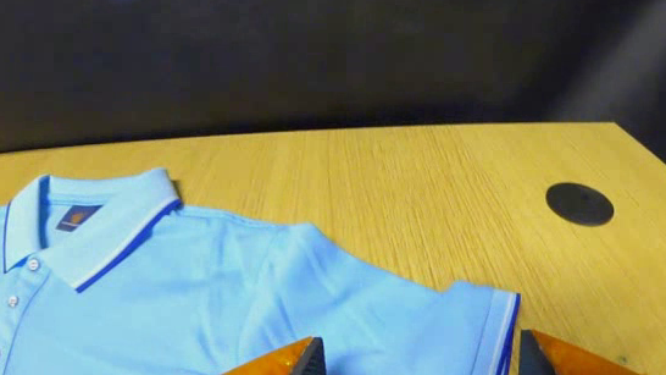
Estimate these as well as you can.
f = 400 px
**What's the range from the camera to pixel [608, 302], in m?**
0.179 meters

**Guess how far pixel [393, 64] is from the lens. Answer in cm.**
33.3 centimeters

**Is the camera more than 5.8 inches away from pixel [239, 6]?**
yes

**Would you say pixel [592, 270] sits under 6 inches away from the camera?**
no

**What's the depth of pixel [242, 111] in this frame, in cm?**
35.4 centimeters

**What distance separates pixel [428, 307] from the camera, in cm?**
19.0 centimeters

